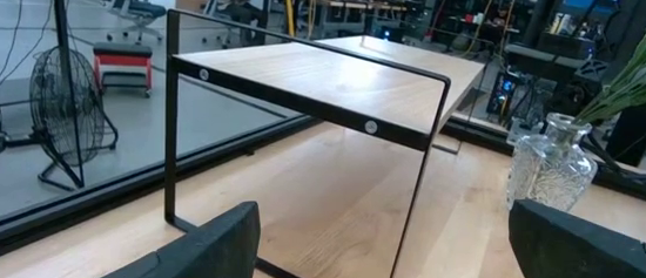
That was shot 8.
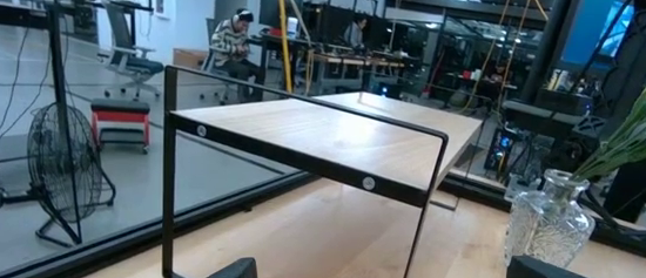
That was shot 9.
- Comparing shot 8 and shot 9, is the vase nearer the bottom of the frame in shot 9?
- Yes.
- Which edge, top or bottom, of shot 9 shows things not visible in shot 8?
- Top.
